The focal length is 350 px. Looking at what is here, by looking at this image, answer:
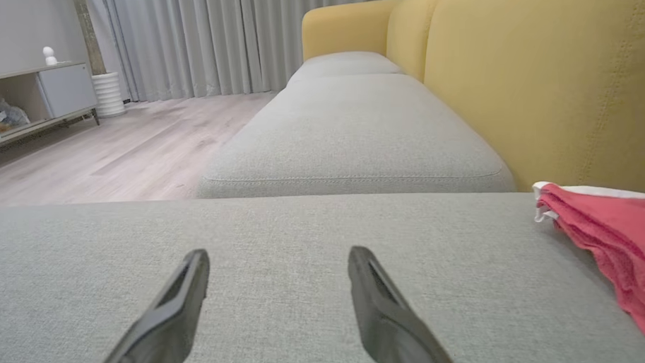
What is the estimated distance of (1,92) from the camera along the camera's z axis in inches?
87.66

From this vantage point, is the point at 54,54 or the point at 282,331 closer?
the point at 282,331

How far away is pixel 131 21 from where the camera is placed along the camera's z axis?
3.509 m

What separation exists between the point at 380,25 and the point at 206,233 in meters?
2.619

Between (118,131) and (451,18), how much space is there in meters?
2.318

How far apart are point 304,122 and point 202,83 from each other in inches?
129.63

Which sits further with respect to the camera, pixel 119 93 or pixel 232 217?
pixel 119 93

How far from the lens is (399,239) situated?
0.314m

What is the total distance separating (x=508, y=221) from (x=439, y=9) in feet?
4.081

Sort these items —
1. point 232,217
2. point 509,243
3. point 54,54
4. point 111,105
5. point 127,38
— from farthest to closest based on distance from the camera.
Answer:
point 127,38 → point 111,105 → point 54,54 → point 232,217 → point 509,243

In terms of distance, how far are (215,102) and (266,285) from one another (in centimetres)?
335.0

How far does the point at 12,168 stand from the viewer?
1.856 meters

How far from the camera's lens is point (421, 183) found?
579 mm

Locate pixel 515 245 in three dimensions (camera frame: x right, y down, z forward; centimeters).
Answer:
(16.0, 5.5, 30.7)

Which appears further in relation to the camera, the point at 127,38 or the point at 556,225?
the point at 127,38

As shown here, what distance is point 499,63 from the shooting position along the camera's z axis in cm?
80.7

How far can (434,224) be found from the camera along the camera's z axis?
0.344 m

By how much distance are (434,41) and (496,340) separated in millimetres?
1393

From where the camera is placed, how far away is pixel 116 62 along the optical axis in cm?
359.2

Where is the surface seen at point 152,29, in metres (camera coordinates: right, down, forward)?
(-1.721, -1.539, 3.529)

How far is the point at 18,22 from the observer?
2.417 metres

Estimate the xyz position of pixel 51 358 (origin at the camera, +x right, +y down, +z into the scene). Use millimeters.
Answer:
(-175, 113, 189)

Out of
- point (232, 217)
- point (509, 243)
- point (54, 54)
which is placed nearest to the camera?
point (509, 243)
